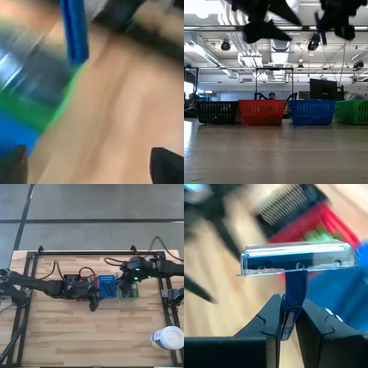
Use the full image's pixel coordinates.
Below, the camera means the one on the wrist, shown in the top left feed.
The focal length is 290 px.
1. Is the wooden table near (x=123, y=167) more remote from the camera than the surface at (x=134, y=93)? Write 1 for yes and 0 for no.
0
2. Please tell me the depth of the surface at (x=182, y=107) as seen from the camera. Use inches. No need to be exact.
20 inches.
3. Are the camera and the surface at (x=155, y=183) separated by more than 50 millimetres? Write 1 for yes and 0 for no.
1
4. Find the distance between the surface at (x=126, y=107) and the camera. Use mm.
454 millimetres.
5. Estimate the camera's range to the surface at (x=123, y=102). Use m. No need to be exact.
0.46 metres.
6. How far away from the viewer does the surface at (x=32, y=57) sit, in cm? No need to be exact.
35 centimetres.
